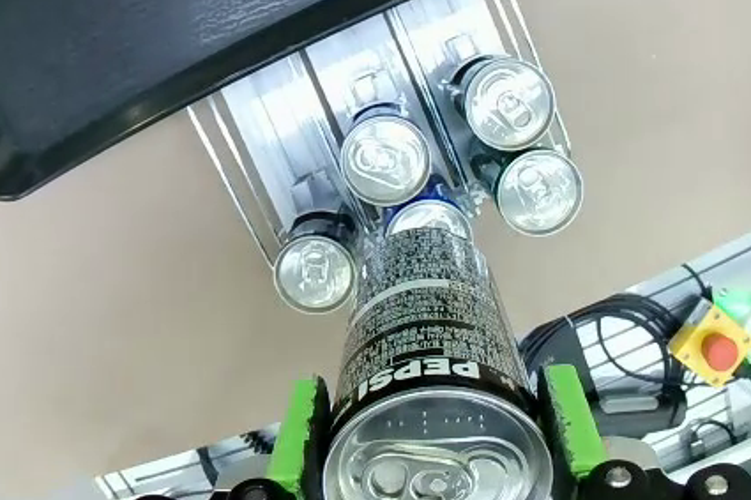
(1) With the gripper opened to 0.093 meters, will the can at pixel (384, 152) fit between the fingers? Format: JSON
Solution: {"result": true}
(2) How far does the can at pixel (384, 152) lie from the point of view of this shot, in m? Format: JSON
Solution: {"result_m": 0.358}
